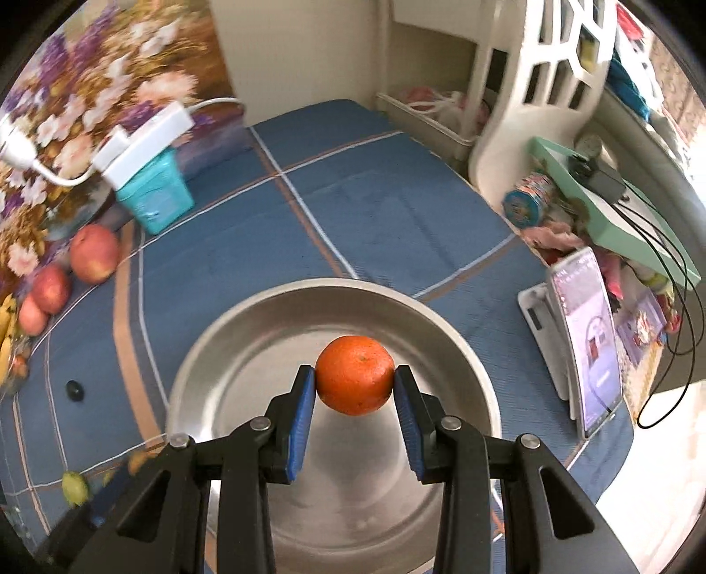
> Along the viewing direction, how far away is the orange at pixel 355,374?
Approx. 11.6 cm
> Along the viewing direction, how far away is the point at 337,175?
Approx. 29.3 cm
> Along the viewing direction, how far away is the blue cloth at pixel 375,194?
Approx. 27.7 cm
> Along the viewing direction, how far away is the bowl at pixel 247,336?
Approx. 19.7 cm
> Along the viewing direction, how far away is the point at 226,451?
Approx. 6.3 cm
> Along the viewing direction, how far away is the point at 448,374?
Approx. 18.3 cm
